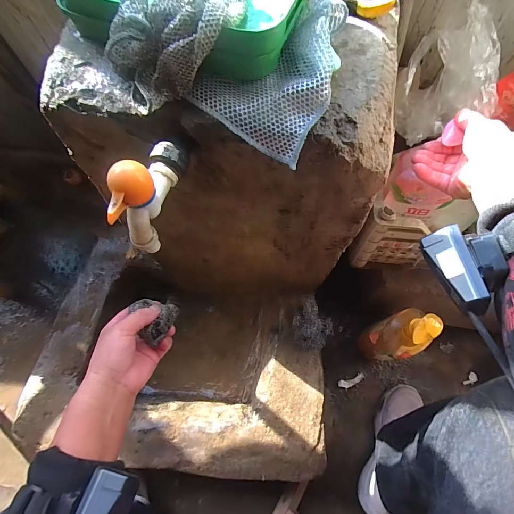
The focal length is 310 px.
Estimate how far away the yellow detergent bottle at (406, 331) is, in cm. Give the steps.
Edges: (364, 355), (440, 317)
True size ≈ 16.4 cm
Size in pixels = √((440 - 364)² + (355 - 317)²) = 85 px
Distance from the camera = focal length × true size / size in pixels = 310 × 16.4 / 85 = 59.8 cm
